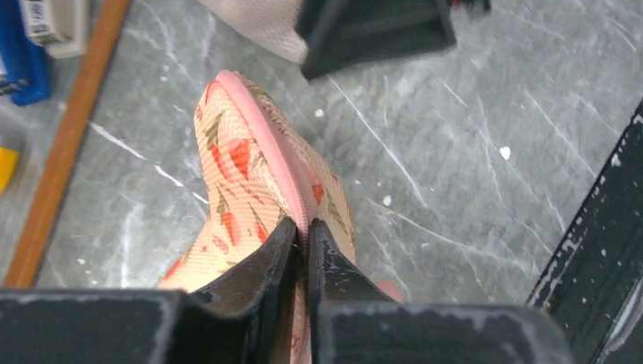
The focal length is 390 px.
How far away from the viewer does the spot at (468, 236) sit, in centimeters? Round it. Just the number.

32

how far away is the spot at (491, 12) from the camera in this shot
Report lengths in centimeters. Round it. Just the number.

35

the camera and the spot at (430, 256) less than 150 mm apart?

no

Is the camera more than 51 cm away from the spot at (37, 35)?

no

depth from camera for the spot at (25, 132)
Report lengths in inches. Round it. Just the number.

14

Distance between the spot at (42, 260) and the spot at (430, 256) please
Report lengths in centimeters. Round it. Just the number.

33

